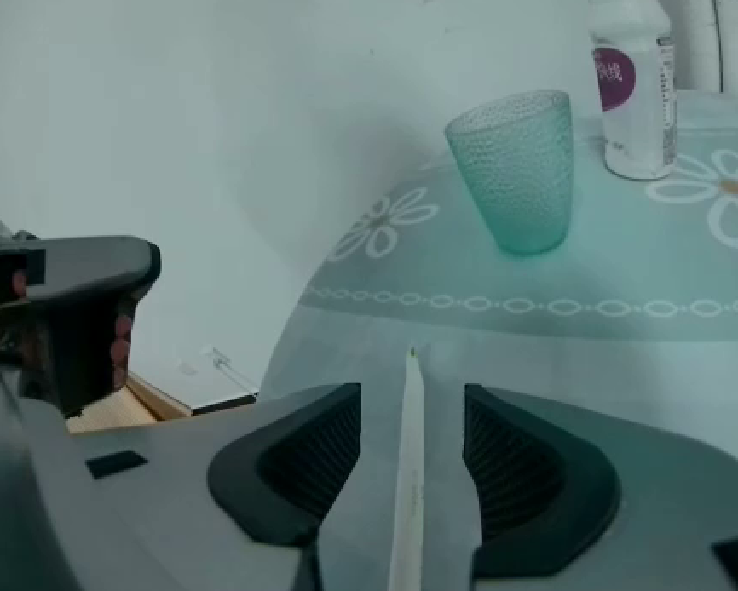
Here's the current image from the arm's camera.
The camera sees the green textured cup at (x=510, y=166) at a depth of 11.1 cm.
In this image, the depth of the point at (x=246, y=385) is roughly 118.1 cm.
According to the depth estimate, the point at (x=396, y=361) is 16.6 cm from the camera.
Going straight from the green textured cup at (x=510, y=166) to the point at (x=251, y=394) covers 141.2 cm.
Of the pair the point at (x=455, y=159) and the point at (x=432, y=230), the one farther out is the point at (x=432, y=230).
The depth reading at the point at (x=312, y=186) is 60.0 cm.
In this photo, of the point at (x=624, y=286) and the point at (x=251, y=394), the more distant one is the point at (x=251, y=394).
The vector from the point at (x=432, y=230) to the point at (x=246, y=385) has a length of 124.1 cm.
